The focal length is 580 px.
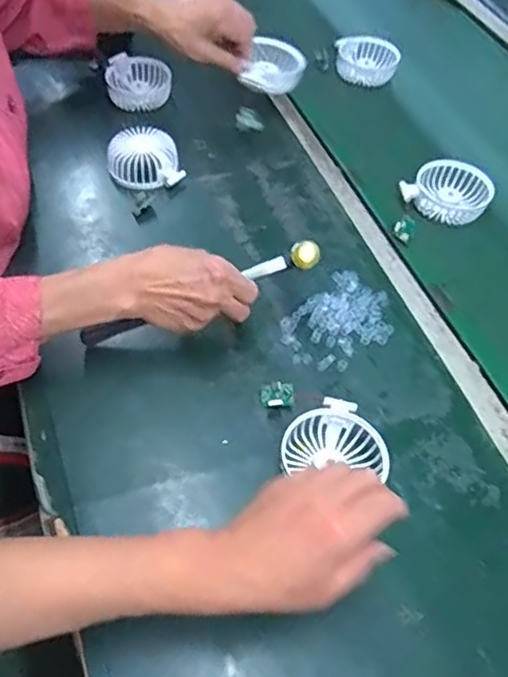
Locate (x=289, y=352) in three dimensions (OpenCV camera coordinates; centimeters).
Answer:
(3.3, 1.7, 59.7)

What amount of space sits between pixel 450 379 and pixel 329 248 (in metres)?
0.199

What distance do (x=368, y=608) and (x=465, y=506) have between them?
129 mm

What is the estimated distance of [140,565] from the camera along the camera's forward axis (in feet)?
1.157

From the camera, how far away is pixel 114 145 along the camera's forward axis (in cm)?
73.0

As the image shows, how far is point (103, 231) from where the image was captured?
0.677 metres

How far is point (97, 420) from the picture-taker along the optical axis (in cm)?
53.2

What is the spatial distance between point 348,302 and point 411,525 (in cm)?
24.3

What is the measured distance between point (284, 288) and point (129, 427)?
23.0 cm

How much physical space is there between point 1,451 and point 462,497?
25.06 inches

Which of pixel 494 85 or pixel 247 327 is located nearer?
pixel 247 327

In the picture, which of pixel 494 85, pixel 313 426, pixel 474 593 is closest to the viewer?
pixel 474 593

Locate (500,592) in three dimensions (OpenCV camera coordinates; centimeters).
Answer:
(19.4, 20.4, 46.9)

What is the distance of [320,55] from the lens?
0.938 meters

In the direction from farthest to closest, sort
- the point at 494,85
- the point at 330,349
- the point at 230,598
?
the point at 494,85 → the point at 330,349 → the point at 230,598

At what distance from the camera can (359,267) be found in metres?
0.676

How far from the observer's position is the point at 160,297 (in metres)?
0.521

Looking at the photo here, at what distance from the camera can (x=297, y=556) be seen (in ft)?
1.149

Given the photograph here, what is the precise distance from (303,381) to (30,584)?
320 millimetres

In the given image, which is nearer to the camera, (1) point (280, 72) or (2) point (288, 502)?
(2) point (288, 502)

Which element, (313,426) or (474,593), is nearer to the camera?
(474,593)

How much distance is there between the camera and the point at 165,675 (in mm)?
405

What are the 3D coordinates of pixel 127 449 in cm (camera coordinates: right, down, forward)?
(-11.8, 10.4, 51.7)
